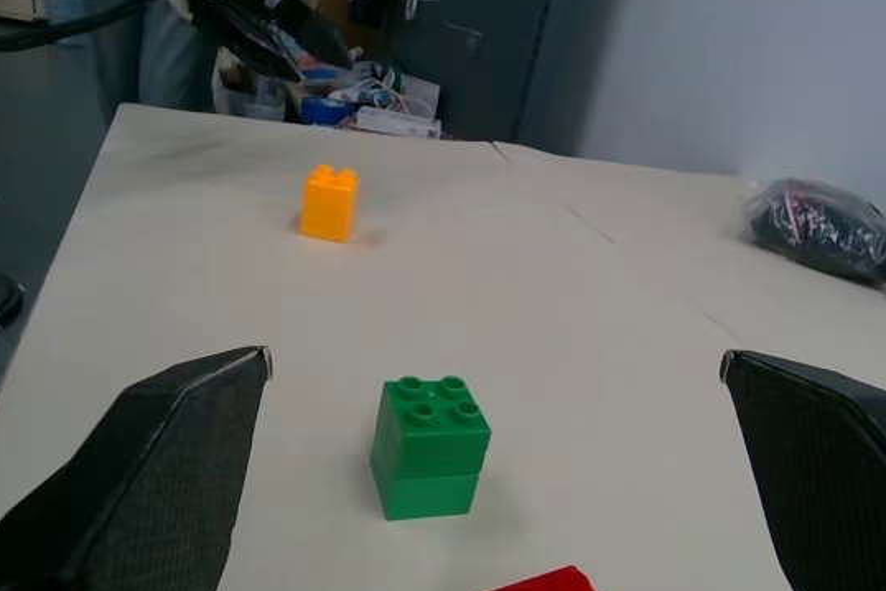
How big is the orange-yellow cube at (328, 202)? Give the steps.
Actual size: about 4.3 cm
Edge pixels: (324, 237), (333, 171)
Size in pixels = sqrt((333 - 324)^2 + (237 - 171)^2) = 67 px
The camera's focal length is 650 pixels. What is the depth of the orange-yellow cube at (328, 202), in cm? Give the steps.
Distance = focal length * actual size / size in pixels = 650 * 4.3 / 67 = 41.7 cm
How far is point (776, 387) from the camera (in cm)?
8.8
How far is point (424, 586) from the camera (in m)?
0.199
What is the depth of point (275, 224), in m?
0.424
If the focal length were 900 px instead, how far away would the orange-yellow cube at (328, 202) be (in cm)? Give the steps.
Distance = focal length * actual size / size in pixels = 900 * 4.3 / 67 = 57.8 cm
